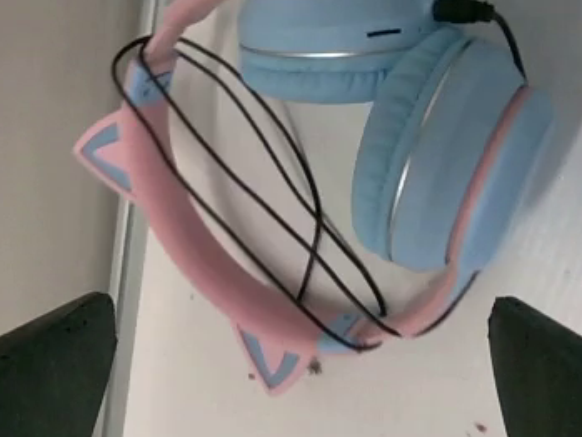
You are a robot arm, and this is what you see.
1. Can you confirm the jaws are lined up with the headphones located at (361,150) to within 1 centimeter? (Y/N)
N.
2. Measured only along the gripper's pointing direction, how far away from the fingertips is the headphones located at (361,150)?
8.0 centimeters.
